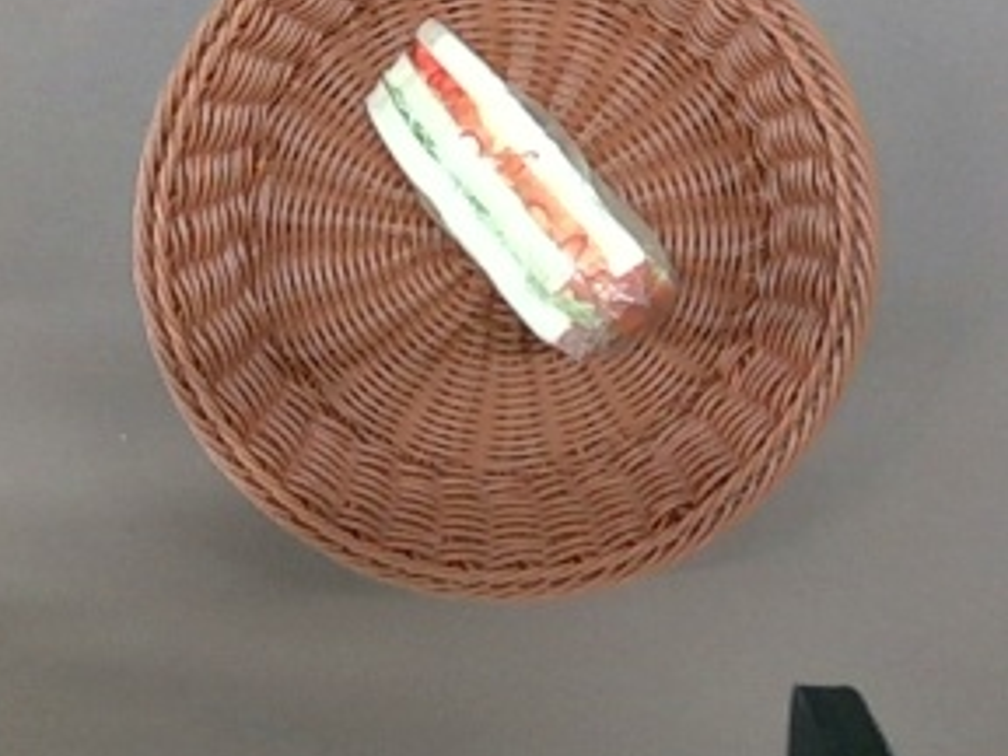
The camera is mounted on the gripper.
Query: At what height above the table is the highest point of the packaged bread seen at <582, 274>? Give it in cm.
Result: The top of the packaged bread seen at <582, 274> is 13.3 cm above the table.
